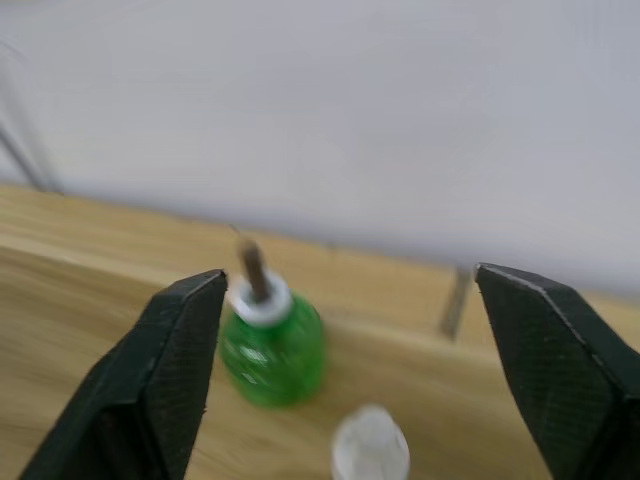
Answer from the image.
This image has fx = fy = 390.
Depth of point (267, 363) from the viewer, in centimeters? Around 14.3 cm.
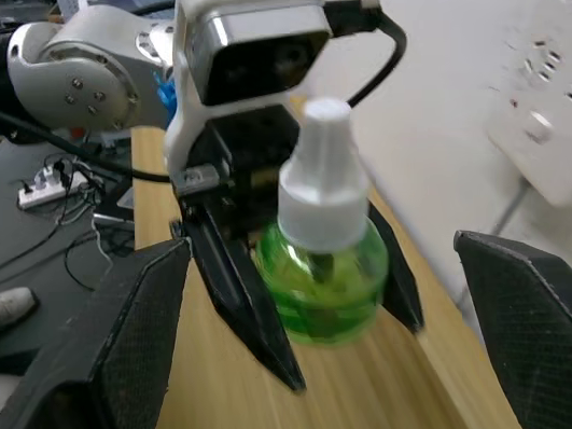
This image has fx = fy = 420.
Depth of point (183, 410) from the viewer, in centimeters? Around 31.8 cm.
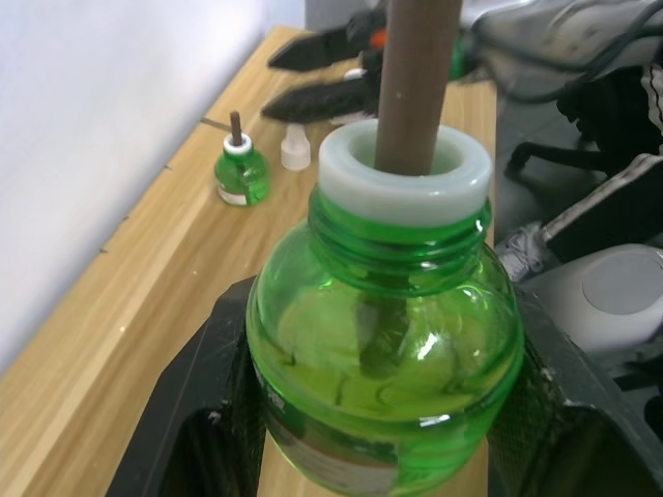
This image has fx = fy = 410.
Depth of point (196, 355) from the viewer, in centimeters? Around 6.5 cm.
